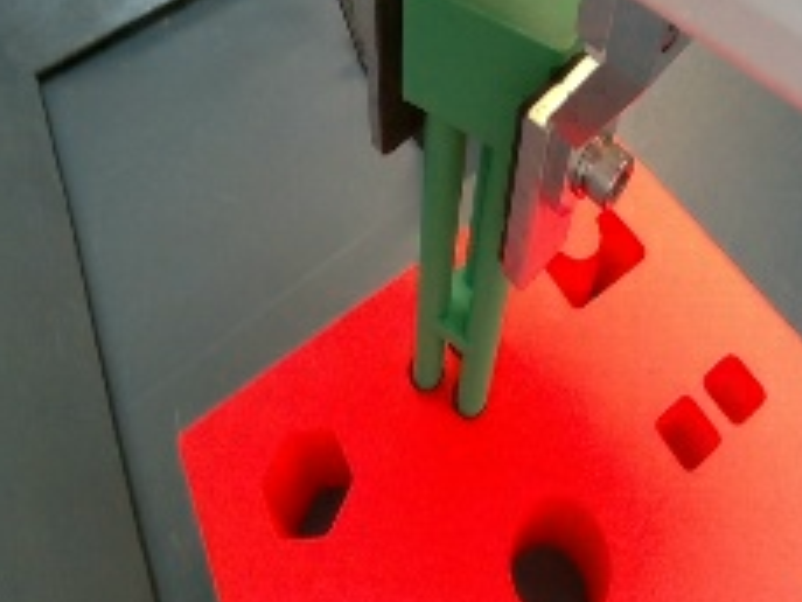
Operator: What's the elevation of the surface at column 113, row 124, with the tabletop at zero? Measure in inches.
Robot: approx. 0.0 inches
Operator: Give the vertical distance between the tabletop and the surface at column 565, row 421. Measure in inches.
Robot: approx. 2.0 inches
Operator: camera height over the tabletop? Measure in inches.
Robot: approx. 9.8 inches
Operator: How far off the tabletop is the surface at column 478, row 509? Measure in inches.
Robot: approx. 2.0 inches
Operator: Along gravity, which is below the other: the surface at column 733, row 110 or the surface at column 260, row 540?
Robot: the surface at column 733, row 110
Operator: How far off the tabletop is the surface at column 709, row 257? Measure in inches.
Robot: approx. 2.0 inches
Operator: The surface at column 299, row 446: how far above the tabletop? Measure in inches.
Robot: approx. 1.7 inches
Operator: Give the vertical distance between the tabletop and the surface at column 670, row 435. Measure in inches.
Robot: approx. 1.3 inches
